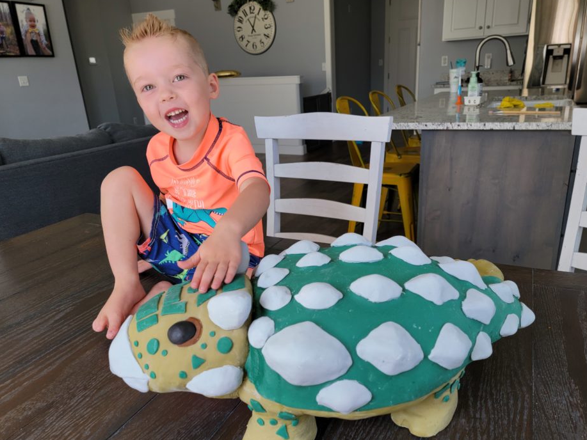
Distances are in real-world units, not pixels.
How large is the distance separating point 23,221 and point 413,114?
79.0 inches

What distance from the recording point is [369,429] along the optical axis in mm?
430

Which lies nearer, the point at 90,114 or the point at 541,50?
the point at 541,50

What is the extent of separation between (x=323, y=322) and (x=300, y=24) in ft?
20.8

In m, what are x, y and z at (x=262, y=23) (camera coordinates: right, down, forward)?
(-0.46, -2.93, 6.25)

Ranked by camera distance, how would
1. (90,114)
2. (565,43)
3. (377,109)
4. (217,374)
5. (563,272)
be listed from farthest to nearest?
(90,114) > (565,43) > (377,109) > (563,272) > (217,374)

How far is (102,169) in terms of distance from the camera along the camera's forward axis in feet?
7.99

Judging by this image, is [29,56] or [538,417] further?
[29,56]

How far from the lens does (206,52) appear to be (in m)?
6.68

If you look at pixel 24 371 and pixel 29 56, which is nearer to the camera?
pixel 24 371

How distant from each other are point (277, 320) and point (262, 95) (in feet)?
17.9

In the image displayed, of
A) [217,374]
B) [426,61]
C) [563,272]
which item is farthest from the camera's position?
[426,61]

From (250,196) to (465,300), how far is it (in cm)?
36

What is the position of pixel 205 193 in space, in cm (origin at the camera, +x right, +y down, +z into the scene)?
(-19, -6, 88)

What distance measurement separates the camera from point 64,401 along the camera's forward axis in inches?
19.3

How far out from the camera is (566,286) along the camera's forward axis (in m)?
0.68

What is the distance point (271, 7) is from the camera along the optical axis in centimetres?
607

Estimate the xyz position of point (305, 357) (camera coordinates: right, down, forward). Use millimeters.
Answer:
(10, 114, 341)

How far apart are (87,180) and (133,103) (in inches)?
210

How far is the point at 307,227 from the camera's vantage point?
9.65 ft

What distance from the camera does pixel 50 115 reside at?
5.25 m

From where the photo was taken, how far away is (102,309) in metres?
0.62

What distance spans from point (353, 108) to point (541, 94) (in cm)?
370
